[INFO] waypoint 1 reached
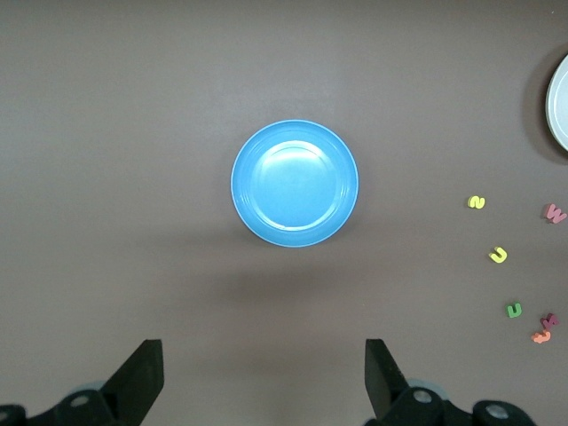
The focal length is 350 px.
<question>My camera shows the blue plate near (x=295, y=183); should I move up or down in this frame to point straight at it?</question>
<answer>Up, as the camera sees it.</answer>
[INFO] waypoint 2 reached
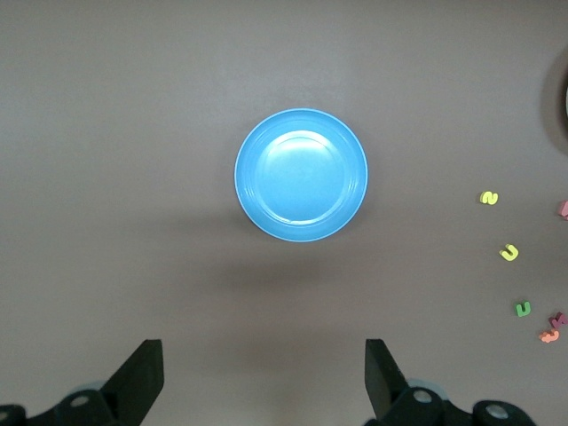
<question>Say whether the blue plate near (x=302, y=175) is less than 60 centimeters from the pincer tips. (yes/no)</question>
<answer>yes</answer>
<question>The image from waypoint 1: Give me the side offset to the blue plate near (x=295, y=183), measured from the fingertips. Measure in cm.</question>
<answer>2.3 centimeters to the right, roughly.</answer>
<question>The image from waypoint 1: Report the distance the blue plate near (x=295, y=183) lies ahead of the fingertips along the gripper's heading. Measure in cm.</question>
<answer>39.3 centimeters or so.</answer>
